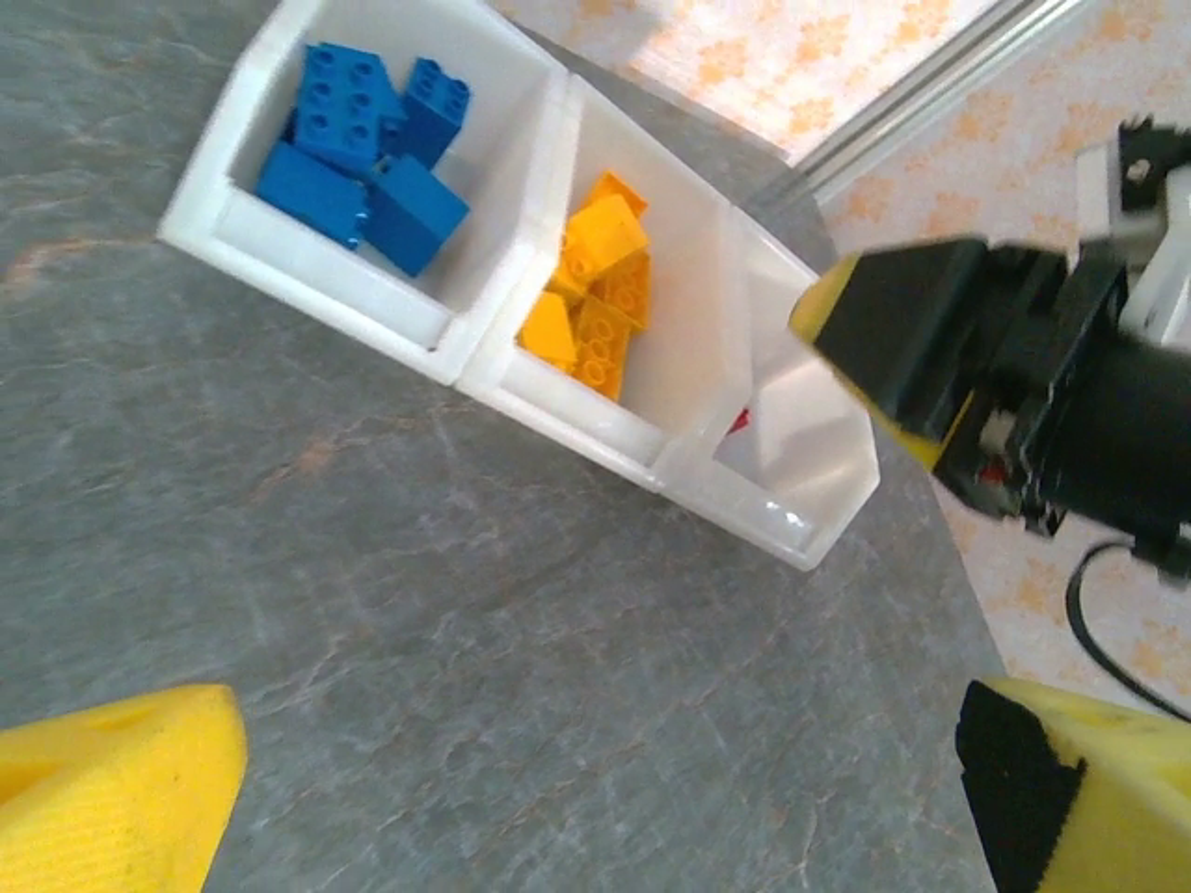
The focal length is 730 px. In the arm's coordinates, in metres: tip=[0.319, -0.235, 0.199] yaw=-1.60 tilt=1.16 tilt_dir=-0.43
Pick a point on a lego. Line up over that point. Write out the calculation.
Lego: pixel (294, 185)
Where the gripper would land: (188, 821)
Gap right in the image ≈ -0.030 m (as if seen from straight overhead; perspective puts the point's pixel right of the landing spot)
Gap up in the image ≈ 0.225 m
Image right, in the arm's axes = (cos(yaw), sin(yaw)) = (cos(-1.60), sin(-1.60)) = (-0.029, -1.000)
Image up, in the arm's axes = (-sin(yaw), cos(yaw)) = (1.000, -0.029)
Move = gap right × image right + gap up × image up = -0.030 × (-0.029, -1.000) + 0.225 × (1.000, -0.029) = (0.226, 0.023) m
New position = tip + move = (0.319, -0.235) + (0.226, 0.023) = (0.545, -0.212) m
Distance to move = √(0.226² + 0.023²) = 0.227 m
Lined up before the move (within 0.02 m)? 0.227 ≥ 0.02, so no
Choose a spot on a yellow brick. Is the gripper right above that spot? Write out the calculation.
Yellow brick: pixel (548, 339)
Where the gripper would land: (188, 821)
Gap right in the image ≈ 0.095 m
Gap up in the image ≈ 0.210 m
Image right, in the arm's axes = (cos(yaw), sin(yaw)) = (cos(-1.60), sin(-1.60)) = (-0.029, -1.000)
Image up, in the arm's axes = (-sin(yaw), cos(yaw)) = (1.000, -0.029)
Move = gap right × image right + gap up × image up = 0.095 × (-0.029, -1.000) + 0.210 × (1.000, -0.029) = (0.207, -0.101) m
New position = tip + move = (0.319, -0.235) + (0.207, -0.101) = (0.526, -0.336) m
Distance to move = √(0.207² + (-0.101)²) = 0.230 m
Lined up (within 0.02 m)? 0.230 ≥ 0.02, so no
